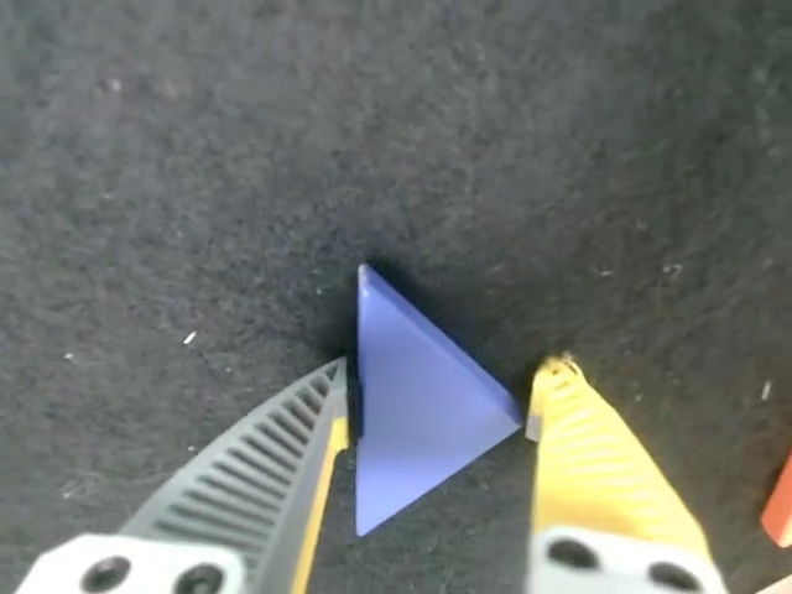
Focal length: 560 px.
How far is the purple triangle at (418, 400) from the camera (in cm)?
11.1
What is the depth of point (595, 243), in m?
0.10
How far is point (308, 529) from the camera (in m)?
0.09
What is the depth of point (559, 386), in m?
0.10
